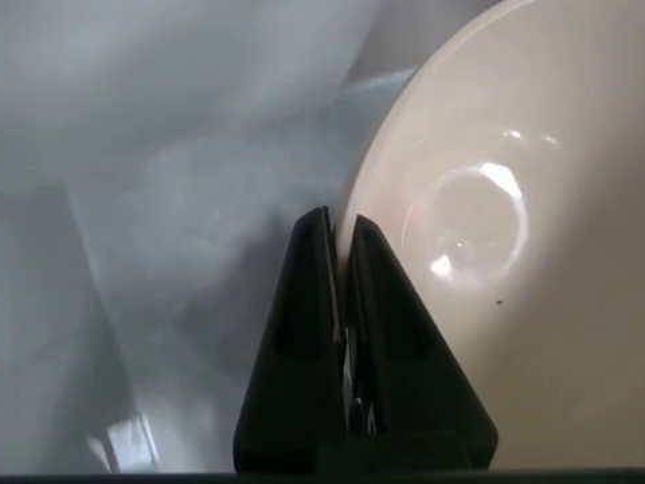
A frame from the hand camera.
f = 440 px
What's the distance to the spot at pixel (626, 418) from the camera position? Report lengths in inches. Tell me briefly.
=> Roughly 5.7 inches from the viewpoint.
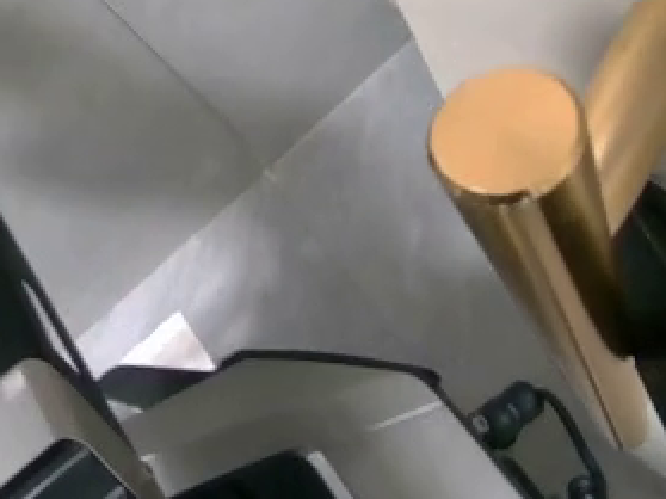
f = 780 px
What's the distance to the spot at pixel (22, 490) from the camera position? Report lengths in inches. Tell me briefly.
=> Roughly 14.9 inches from the viewpoint.
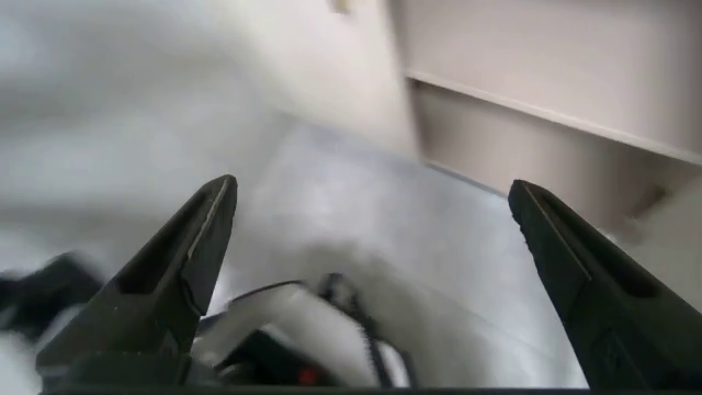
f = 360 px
What's the distance to the spot at pixel (484, 94) from the camera position? Report lengths in inches. Tell me briefly.
=> Roughly 19.3 inches from the viewpoint.
